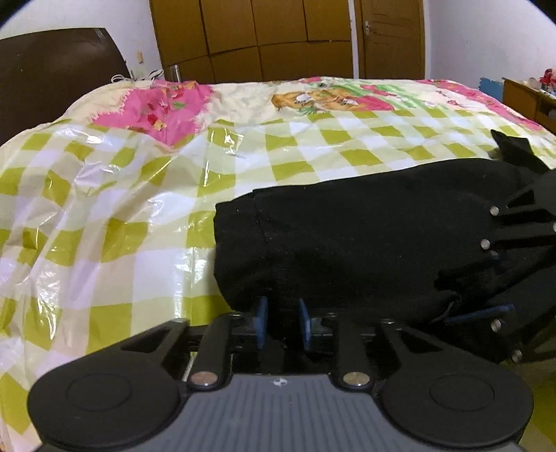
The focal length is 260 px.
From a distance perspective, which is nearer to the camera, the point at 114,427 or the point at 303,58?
the point at 114,427

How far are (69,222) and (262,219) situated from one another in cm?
29.6

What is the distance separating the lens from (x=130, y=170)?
0.348 m

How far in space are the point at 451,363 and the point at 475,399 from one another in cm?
1.6

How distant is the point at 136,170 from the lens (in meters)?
0.336

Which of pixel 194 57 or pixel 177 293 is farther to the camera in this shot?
pixel 194 57

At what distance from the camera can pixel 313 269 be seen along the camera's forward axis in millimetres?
166

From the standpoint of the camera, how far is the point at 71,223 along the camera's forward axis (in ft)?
0.898

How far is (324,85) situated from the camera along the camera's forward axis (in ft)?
2.959

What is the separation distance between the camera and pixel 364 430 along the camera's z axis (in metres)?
0.042

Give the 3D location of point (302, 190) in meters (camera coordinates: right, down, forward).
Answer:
(0.020, -0.043, 0.222)

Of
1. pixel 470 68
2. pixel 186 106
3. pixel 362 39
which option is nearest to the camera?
pixel 186 106

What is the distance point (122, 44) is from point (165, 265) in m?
1.803

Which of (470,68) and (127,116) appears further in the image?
(470,68)

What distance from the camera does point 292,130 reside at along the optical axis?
0.488 m

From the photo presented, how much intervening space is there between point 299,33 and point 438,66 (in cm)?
184.6

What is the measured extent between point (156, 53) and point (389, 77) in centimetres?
251.8

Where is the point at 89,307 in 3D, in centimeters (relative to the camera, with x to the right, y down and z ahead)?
(-19.9, 7.1, 21.1)

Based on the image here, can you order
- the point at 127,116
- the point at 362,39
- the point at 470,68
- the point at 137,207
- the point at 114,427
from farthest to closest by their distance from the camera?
the point at 362,39 → the point at 470,68 → the point at 127,116 → the point at 137,207 → the point at 114,427

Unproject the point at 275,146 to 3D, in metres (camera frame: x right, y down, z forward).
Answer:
(-0.008, -0.167, 0.443)

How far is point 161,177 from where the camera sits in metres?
0.318

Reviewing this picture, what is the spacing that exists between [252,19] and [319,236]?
92.56 inches

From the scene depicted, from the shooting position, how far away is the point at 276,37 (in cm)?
173.4
